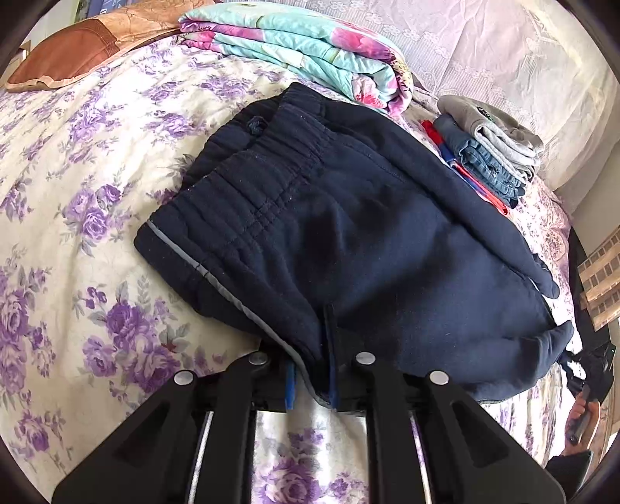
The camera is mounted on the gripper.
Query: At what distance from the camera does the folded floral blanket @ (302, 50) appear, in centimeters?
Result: Somewhere near 27.0 centimeters.
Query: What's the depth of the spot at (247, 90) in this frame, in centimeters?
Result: 20.8 centimeters, roughly.
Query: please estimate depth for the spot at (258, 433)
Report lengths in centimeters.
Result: The spot at (258, 433) sits about 7.3 centimeters away.
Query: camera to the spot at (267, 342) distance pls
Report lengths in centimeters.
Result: It's roughly 9.0 centimeters from the lens.
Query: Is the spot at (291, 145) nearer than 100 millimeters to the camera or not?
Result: No
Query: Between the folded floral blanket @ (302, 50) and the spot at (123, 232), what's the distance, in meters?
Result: ~0.362 meters
